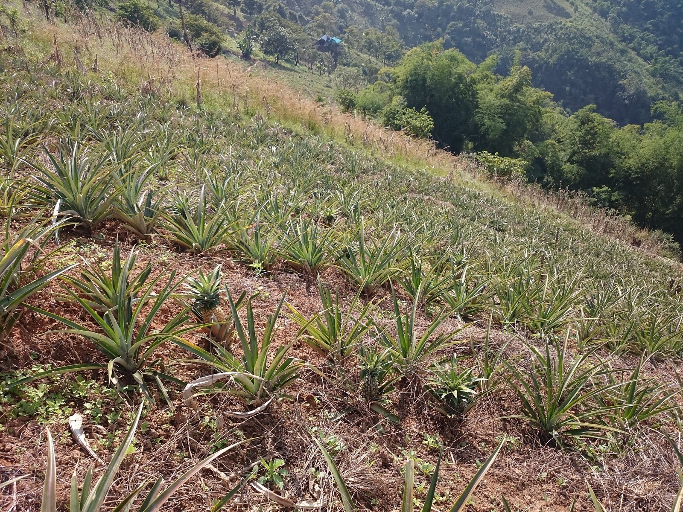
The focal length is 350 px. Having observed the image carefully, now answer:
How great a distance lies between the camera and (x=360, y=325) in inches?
80.9

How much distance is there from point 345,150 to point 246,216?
600cm

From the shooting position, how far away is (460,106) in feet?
94.5

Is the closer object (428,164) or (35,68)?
(35,68)

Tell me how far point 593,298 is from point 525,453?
2966 millimetres

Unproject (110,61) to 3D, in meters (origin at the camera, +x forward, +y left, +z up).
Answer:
(7.98, 5.23, 4.40)

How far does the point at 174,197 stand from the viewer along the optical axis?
276cm

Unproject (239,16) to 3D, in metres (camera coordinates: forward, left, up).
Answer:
(63.62, 18.47, 43.22)

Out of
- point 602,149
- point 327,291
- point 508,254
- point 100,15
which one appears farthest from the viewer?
point 602,149

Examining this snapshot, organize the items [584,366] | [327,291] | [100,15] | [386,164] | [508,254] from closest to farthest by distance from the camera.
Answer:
1. [327,291]
2. [584,366]
3. [508,254]
4. [386,164]
5. [100,15]

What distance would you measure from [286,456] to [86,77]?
7198 millimetres

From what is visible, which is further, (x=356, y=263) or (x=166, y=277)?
(x=356, y=263)

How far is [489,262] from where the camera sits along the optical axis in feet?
12.3

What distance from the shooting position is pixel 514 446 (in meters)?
1.80

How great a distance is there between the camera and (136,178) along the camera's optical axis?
2.90 metres

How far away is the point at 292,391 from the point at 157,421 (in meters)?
0.56

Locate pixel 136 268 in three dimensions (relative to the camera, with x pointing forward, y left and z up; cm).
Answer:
(198, 115, -7)

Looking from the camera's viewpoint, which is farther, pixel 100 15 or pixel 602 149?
pixel 602 149

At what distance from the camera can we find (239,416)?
4.72 feet

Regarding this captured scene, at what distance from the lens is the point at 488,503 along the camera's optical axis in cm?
147

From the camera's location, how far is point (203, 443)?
4.36ft

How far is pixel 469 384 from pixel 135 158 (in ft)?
10.0

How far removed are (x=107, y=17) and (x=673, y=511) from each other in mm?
17294
